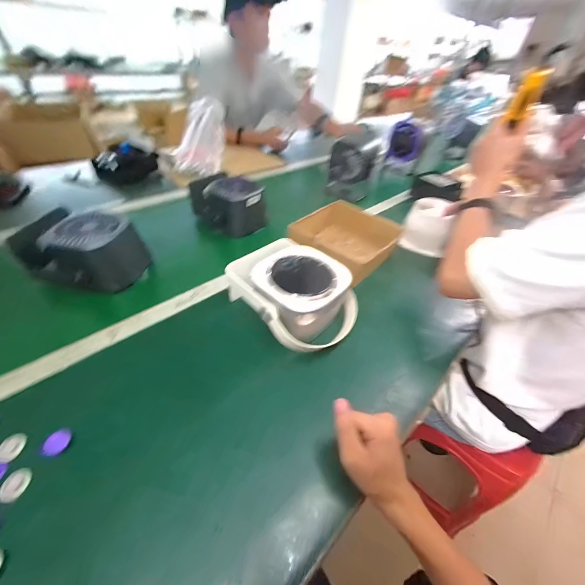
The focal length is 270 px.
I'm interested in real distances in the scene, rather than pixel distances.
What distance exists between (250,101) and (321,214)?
0.95 meters

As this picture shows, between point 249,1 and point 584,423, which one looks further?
point 249,1

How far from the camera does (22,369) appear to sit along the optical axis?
38.3cm

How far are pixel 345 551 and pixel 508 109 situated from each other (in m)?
1.34

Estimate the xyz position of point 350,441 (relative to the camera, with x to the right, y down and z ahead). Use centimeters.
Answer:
(6.1, 15.7, 28.1)

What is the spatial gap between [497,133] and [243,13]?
1110mm

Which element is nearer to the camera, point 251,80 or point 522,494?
point 522,494

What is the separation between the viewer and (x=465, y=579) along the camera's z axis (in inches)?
10.13

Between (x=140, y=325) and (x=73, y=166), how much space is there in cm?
77.6

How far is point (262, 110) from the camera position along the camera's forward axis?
1307mm

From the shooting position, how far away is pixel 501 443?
54.8cm

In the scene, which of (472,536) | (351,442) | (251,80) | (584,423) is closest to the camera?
(351,442)

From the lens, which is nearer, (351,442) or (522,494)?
(351,442)

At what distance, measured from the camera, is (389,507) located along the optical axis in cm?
27.5

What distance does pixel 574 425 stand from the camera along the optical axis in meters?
0.54

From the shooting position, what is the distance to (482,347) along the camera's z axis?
1.652 feet

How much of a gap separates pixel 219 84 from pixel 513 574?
2089 millimetres

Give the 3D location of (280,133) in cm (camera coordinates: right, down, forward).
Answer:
(-5.1, -67.7, 113.4)

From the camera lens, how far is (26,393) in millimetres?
364

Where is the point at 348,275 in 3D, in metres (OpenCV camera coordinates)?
(0.093, -0.029, 0.441)

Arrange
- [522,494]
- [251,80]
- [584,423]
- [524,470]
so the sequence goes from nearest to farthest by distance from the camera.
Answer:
[584,423], [524,470], [522,494], [251,80]

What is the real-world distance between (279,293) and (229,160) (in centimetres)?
82.2

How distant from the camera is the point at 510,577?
2.754 ft
